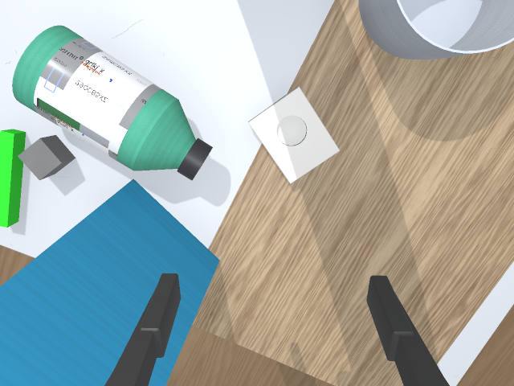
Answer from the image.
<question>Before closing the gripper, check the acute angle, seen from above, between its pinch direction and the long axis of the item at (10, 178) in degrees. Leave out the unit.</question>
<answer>76</answer>
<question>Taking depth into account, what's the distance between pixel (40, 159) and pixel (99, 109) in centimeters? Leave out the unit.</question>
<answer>8.5</answer>
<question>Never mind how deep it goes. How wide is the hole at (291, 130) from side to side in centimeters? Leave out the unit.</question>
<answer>2.4</answer>
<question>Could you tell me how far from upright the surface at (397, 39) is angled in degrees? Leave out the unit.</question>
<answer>1</answer>
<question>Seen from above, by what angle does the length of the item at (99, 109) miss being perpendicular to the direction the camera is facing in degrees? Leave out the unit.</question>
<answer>33</answer>
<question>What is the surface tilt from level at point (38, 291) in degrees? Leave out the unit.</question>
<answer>77</answer>
